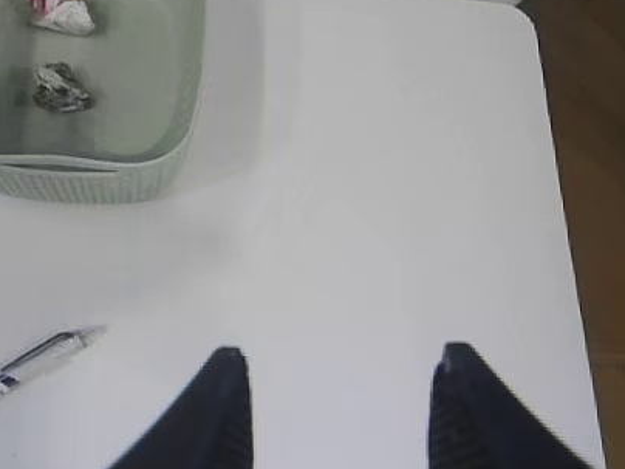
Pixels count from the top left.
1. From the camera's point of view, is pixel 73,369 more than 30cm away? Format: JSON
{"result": true}
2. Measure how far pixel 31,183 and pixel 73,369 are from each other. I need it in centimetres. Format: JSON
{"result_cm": 11.6}
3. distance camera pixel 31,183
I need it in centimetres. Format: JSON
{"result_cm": 45.9}
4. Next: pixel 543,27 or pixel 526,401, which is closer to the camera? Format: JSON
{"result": "pixel 526,401"}
